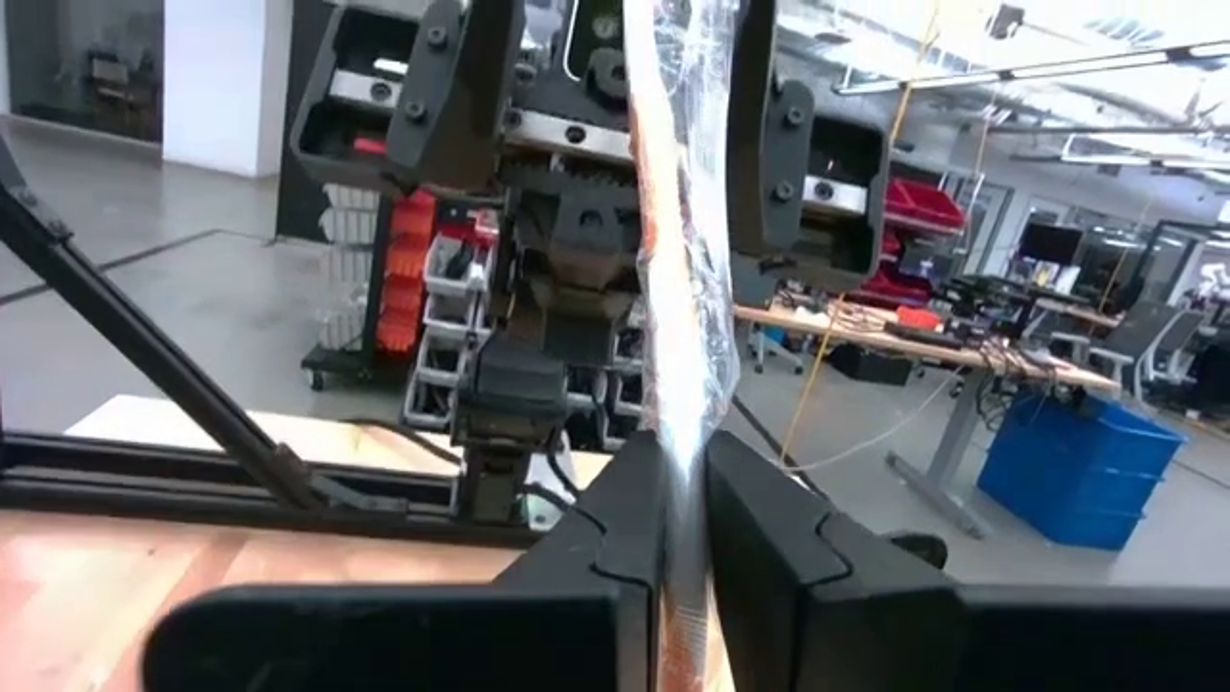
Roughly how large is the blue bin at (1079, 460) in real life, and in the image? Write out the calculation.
Physical size ~ 64.0 cm
Opposite edges: (1040, 531), (1108, 402)
Size in pixels = sqrt((1108 - 1040)**2 + (531 - 402)**2) = 146 px
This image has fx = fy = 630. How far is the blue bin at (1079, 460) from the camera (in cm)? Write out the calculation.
Distance from the camera = focal length * physical size / size in pixels = 630 * 64.0 / 146 = 276.2 cm
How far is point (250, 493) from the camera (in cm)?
47.3
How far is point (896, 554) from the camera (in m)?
0.06
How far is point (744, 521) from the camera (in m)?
0.07
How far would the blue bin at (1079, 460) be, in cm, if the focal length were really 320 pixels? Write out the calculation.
Distance from the camera = focal length * physical size / size in pixels = 320 * 64.0 / 146 = 140.3 cm
